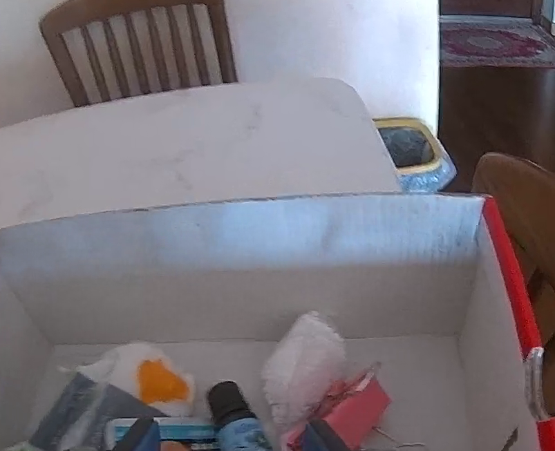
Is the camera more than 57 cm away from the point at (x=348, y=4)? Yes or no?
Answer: Yes.
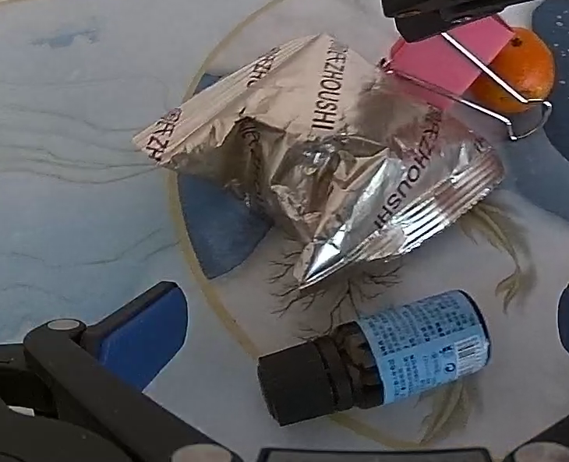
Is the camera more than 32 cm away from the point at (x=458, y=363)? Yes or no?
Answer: No.
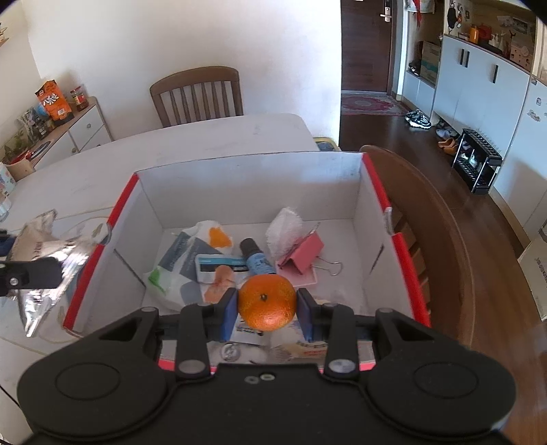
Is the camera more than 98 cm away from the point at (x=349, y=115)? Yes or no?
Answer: Yes.
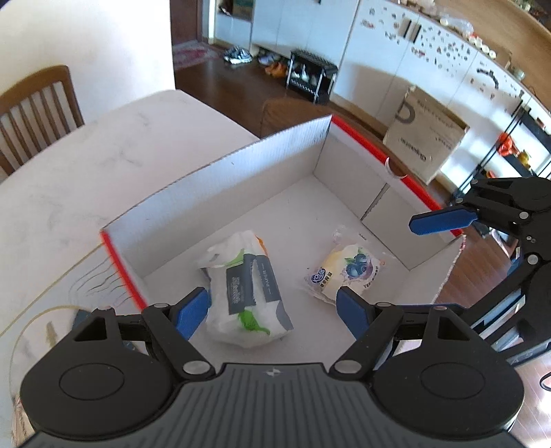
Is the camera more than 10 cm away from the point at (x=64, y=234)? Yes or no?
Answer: Yes.
